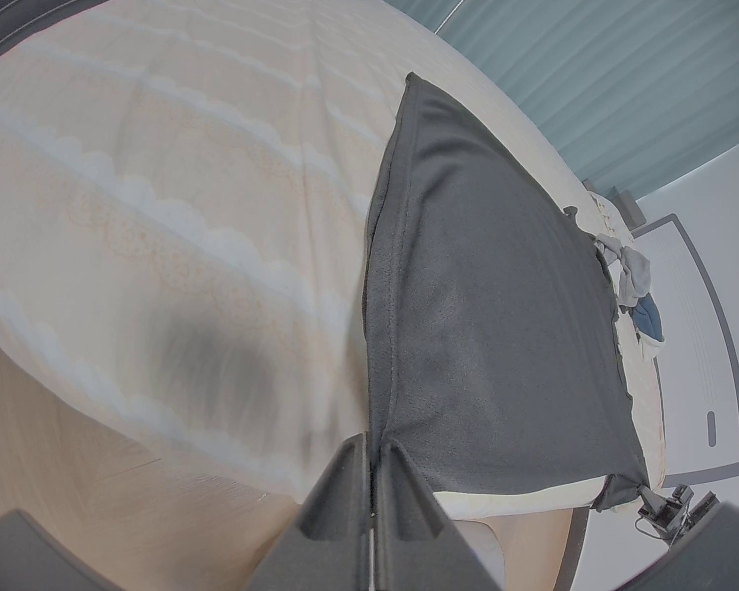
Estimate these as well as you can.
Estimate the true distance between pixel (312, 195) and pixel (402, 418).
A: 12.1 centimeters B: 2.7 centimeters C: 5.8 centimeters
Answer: A
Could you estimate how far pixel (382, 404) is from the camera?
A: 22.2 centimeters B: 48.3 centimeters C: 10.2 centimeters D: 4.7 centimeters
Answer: C
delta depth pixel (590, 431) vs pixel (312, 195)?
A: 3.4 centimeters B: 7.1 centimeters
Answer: B
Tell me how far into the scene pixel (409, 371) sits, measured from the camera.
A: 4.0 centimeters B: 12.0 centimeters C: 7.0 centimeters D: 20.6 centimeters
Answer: B
